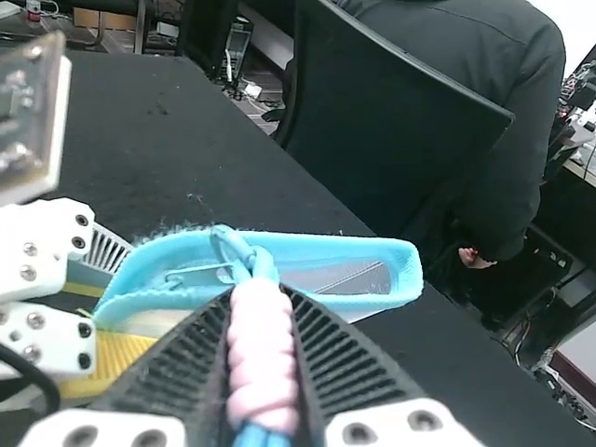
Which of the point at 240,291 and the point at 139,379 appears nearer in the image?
the point at 139,379

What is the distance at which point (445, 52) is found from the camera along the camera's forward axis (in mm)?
665

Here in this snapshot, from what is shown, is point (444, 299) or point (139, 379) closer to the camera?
point (139, 379)

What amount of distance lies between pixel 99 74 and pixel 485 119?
1.739 ft

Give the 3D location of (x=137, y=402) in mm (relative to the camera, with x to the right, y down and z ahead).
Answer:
(-29, 35, 80)

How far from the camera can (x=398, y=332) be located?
426mm

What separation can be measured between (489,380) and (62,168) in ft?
1.556

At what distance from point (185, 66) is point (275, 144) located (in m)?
0.212

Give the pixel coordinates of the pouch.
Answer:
(307, 270)

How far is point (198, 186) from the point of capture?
1.555 feet

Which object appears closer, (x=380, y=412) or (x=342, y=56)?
(x=380, y=412)

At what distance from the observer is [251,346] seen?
0.100m

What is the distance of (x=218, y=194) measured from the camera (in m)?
0.478

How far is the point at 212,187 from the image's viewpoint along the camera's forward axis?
48.2 cm

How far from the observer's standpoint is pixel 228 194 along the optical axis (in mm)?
484

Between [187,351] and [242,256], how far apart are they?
0.046 meters

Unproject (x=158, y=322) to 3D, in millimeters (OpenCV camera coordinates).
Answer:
(-54, 41, 170)

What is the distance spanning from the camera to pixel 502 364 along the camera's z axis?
1.479ft
